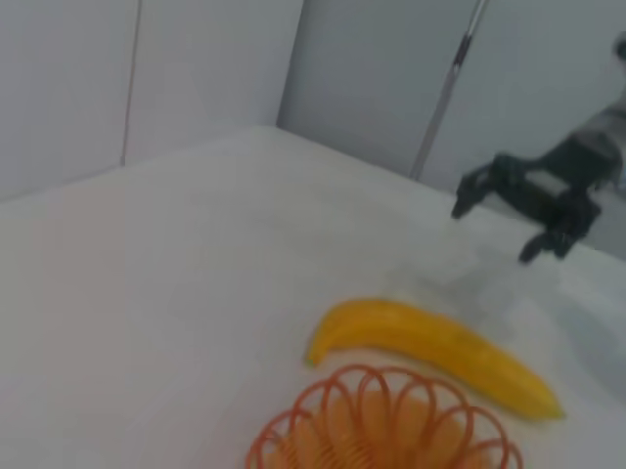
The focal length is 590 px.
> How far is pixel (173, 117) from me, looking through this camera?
about 718 millimeters
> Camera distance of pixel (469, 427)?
about 371 millimeters
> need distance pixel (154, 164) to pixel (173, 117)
about 63 millimeters
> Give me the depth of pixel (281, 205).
about 686 millimeters
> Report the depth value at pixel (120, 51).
about 591 millimeters
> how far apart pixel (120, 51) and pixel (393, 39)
about 446 millimeters
